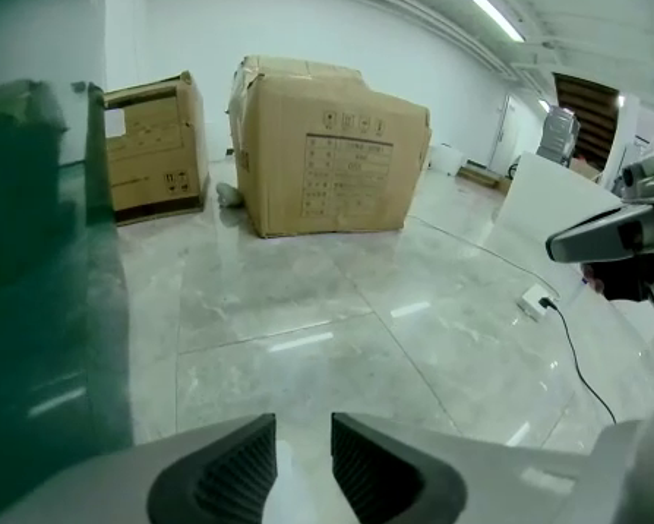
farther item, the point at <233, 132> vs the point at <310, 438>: The point at <233, 132>
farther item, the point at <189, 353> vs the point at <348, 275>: The point at <348, 275>
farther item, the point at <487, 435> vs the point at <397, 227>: The point at <397, 227>
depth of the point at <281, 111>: 51 cm
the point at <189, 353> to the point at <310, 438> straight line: 24 cm
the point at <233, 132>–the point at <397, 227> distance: 81 cm
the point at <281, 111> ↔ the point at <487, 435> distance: 79 cm
